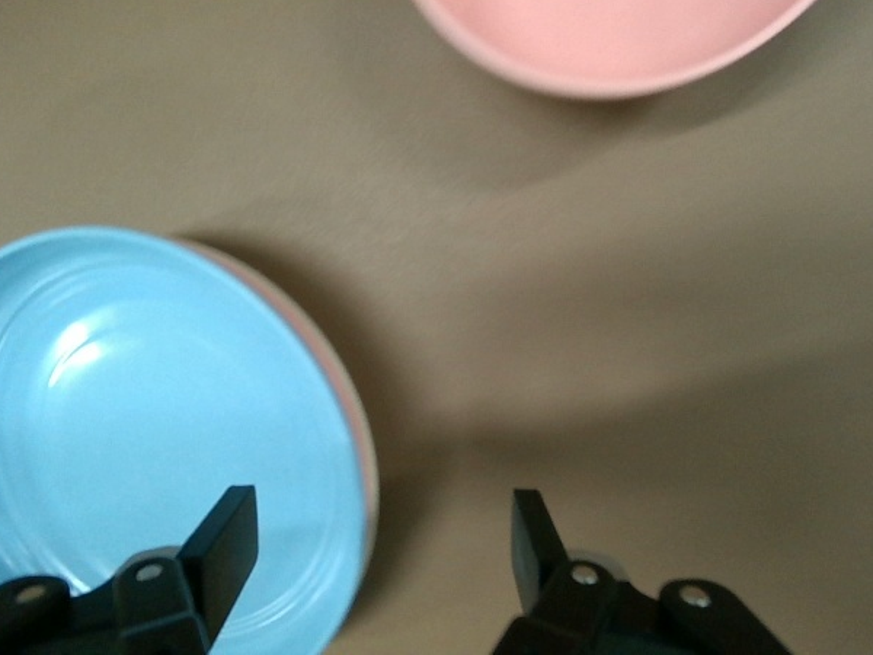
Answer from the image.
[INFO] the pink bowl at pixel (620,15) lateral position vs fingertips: 3 in to the right
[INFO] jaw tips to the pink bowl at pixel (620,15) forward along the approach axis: 2 in
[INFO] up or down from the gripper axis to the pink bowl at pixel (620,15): up
